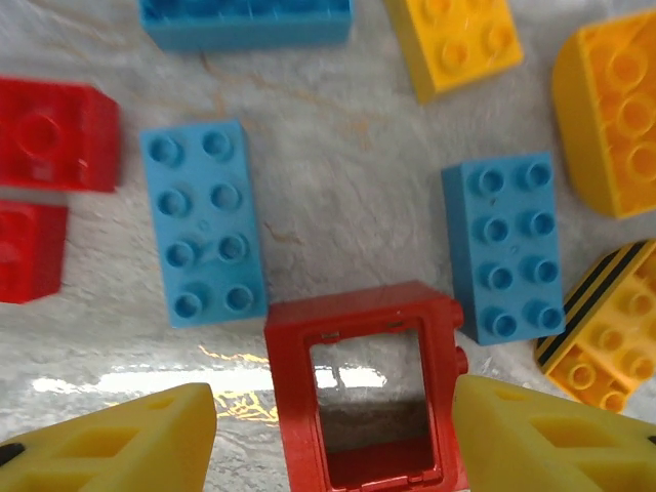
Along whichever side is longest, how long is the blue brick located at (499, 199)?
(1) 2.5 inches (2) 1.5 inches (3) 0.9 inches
(1) 2.5 inches
